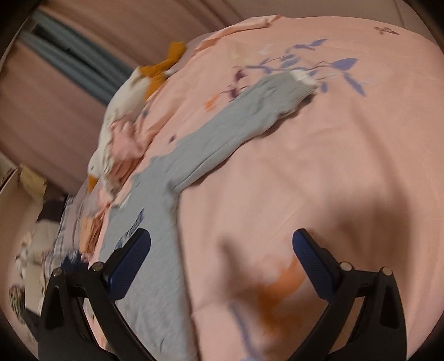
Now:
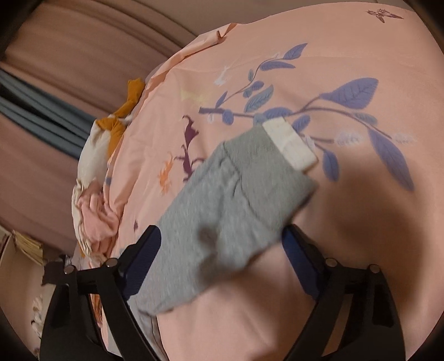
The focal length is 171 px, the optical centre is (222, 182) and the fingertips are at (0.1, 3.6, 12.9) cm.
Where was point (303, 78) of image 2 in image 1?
[319, 55]
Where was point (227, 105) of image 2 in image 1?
[268, 64]
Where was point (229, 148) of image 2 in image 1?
[269, 79]
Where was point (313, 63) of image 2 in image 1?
[326, 49]
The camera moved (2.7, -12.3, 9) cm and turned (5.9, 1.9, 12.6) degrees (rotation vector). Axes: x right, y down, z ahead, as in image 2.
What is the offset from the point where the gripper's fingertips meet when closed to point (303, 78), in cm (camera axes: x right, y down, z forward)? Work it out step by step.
In image 1: (319, 55)
Lens distortion: too large to triangulate
Estimated depth: about 14.2 cm
Right of the camera: about 8.6 cm
Down from the camera: about -11.0 cm
Offset = (right, down, depth) - fingertips = (8.6, -11.0, 14.2) - (0.1, 3.6, 12.9) = (8.5, -14.6, 1.3) cm
Would the fingertips close on that exact spot? no
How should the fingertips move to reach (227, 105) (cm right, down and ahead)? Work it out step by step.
In image 1: (268, 64)
Lens distortion: too large to triangulate
Estimated depth: about 23.1 cm
Right of the camera: about 0.7 cm
Down from the camera: about -11.1 cm
Offset = (right, down, depth) - fingertips = (0.7, -11.1, 23.1) - (0.1, 3.6, 12.9) = (0.6, -14.7, 10.2) cm
Would the fingertips close on that exact spot? no
